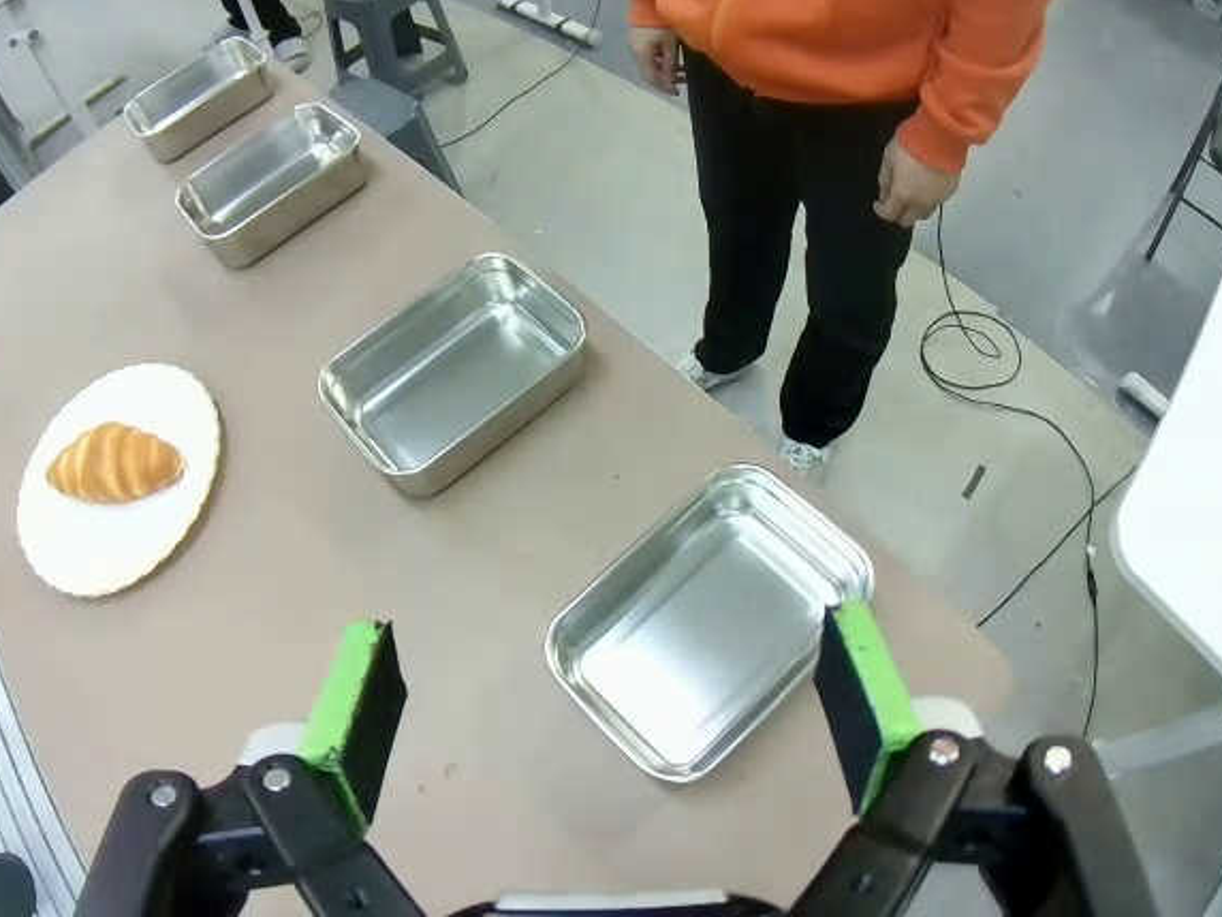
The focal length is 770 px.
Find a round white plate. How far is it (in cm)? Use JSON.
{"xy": [90, 548], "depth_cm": 54.8}
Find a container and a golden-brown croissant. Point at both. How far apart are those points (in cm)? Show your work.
Container: at (693, 633), depth ≈ 47.5 cm
Golden-brown croissant: at (114, 462), depth ≈ 55.1 cm
Difference across the image ≈ 45.9 cm
Depth difference = 55.1 − 47.5 = 7.6 cm
Straight-line distance = √(difference across the image² + depth difference²) = √(45.9² + 7.6²) = 46.5 cm
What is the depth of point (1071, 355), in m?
1.518
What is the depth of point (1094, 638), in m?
1.194
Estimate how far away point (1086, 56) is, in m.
2.076
